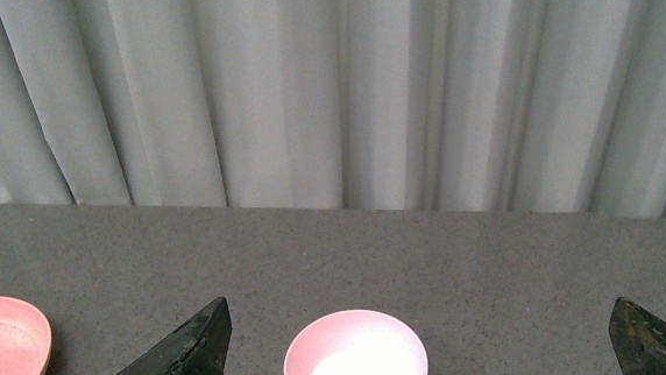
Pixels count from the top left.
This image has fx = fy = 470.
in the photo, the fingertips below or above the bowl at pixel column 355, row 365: above
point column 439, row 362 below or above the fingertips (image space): below
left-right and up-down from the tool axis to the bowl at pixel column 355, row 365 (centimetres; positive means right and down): [-3, +29]
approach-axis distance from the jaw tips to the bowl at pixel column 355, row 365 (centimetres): 23
